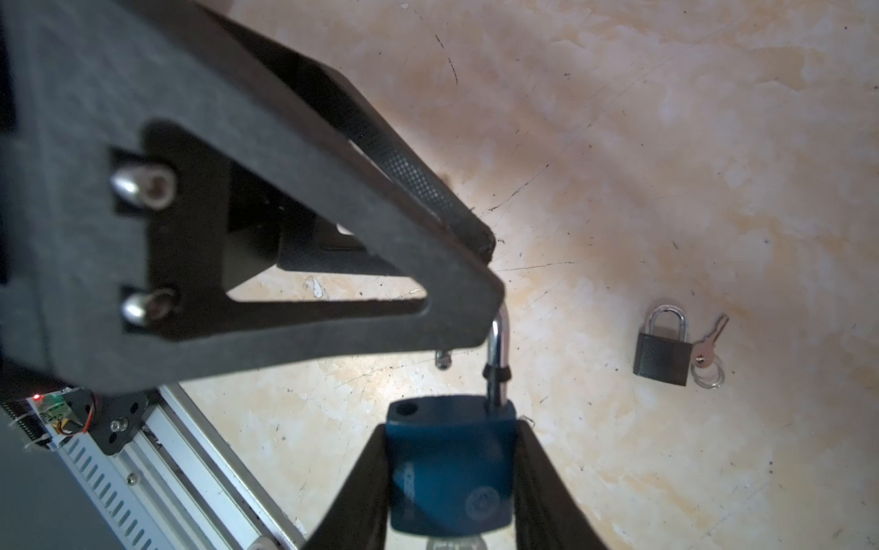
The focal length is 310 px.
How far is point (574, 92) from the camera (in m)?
0.245
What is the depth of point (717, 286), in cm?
22.0
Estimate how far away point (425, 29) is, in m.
0.270
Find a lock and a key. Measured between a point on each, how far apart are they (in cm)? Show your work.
Lock: pixel (450, 436), depth ~ 8.3 cm
Key: pixel (703, 348), depth ~ 21.7 cm
Difference across the image ~ 18.1 cm
Depth difference = 21.7 - 8.3 = 13.4 cm
Distance = sqrt(difference across the image**2 + depth difference**2) = sqrt(18.1**2 + 13.4**2) = 22.5 cm
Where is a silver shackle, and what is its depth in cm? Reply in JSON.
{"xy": [496, 373], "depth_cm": 8.8}
